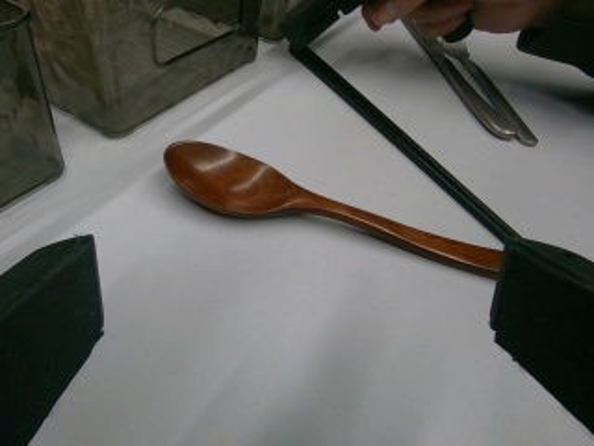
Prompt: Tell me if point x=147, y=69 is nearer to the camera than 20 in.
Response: Yes

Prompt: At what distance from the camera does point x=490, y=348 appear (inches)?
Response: 6.9 in

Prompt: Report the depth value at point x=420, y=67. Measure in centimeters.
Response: 35.8 cm

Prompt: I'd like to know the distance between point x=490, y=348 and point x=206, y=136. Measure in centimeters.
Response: 18.3 cm

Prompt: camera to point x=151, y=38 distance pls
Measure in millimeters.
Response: 205 mm

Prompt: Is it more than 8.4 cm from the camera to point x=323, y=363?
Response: Yes

